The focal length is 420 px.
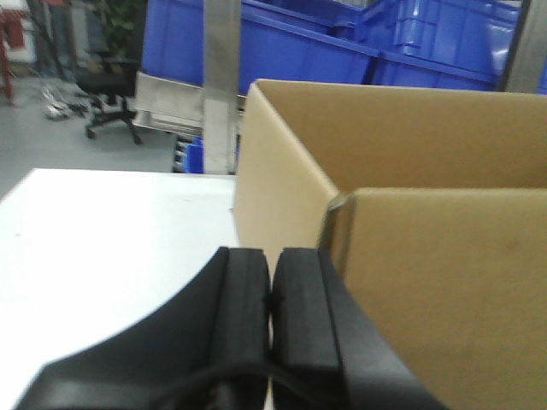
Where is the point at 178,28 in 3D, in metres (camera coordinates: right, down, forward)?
(-0.151, -0.278, 0.747)

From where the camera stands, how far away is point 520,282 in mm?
205

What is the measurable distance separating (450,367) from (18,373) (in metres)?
0.343

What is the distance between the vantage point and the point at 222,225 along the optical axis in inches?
24.22

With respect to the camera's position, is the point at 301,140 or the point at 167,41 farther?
the point at 167,41

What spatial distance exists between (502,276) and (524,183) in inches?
15.29

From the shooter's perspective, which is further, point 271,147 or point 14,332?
point 14,332

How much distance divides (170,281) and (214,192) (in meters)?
0.255

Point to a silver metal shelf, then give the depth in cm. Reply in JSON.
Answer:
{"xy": [220, 86], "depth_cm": 74.4}

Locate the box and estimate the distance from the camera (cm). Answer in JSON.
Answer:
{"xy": [402, 172], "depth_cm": 47.6}

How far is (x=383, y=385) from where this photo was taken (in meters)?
0.061

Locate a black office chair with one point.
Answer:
(108, 90)

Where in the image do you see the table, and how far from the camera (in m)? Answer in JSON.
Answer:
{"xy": [111, 231], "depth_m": 0.577}

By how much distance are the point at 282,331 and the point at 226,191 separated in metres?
0.657

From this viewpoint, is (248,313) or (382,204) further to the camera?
(382,204)

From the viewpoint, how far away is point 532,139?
49.8 centimetres

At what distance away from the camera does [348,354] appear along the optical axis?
6.9cm

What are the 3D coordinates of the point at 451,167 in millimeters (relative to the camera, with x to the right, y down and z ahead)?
(215, -21, 488)

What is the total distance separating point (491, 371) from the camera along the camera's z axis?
230 millimetres

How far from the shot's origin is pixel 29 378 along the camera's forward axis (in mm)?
361

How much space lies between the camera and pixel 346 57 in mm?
840
